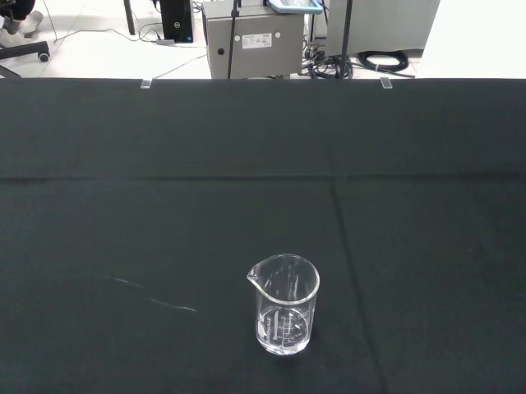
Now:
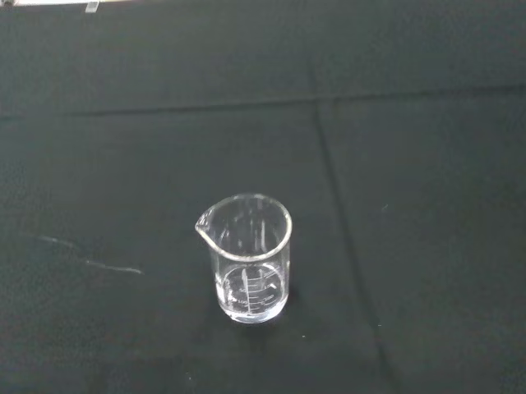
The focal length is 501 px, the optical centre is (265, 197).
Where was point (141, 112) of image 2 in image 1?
[191, 179]
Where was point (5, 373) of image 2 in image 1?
[93, 384]
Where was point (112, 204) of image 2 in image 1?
[170, 255]
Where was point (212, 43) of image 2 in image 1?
[247, 123]
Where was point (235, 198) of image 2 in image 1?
[279, 256]
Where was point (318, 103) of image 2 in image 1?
[334, 179]
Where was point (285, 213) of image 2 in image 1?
[315, 270]
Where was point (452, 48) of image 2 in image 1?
[445, 138]
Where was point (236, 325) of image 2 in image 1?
[270, 356]
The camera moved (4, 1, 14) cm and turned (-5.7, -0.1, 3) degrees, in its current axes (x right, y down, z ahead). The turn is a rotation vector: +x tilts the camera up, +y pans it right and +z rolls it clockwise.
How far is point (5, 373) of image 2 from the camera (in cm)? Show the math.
In image 1: (93, 384)
Lens distortion: small
With the camera's turn undone = (93, 384) rotated by (5.7, 0.1, -3) degrees = (108, 337)
Parallax in x = 108 - 5 = 103 px
Pixels from centre = 108 - 265 = -157 px
Depth = (focal length × move right - pixels from centre × move ahead) / parallax = (501 × 4 - (-157) × 14) / 103 = (2004 - (-2198)) / 103 = 4202 / 103 = 40.8 cm
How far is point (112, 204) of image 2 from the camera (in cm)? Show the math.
In image 1: (170, 255)
Lens distortion: small
With the camera's turn undone = (170, 255) rotated by (5.7, 0.1, -3) degrees = (173, 210)
Parallax in x = 173 - 112 = 61 px
Pixels from centre = 173 - 265 = -92 px
Depth = (focal length × move right - pixels from centre × move ahead) / parallax = (501 × 4 - (-92) × 14) / 61 = (2004 - (-1288)) / 61 = 3292 / 61 = 54.0 cm
